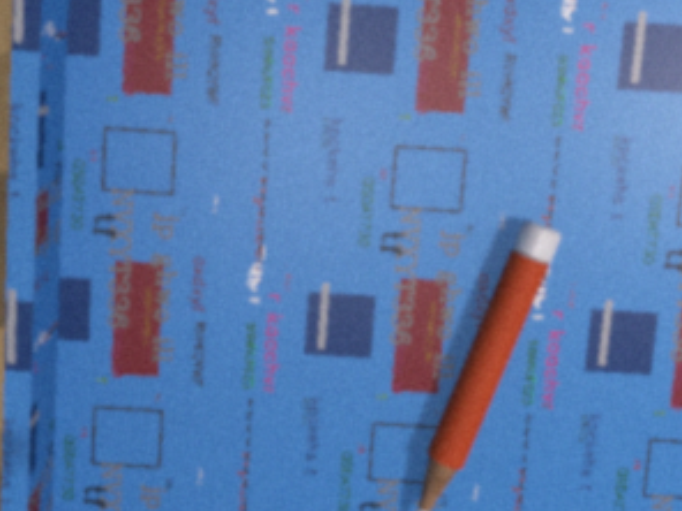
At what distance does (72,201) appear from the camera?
0.220 meters

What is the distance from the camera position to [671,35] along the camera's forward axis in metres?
0.225

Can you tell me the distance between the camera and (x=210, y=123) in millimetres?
219

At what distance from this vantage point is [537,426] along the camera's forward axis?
0.803 feet

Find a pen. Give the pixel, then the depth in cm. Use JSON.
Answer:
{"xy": [487, 360], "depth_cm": 22.9}

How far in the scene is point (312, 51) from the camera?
218 millimetres

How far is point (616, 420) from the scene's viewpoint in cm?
24.6

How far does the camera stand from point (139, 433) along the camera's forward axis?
0.774 feet

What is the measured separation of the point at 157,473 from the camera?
239 mm

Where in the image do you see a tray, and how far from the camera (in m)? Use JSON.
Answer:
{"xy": [360, 194], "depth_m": 0.227}
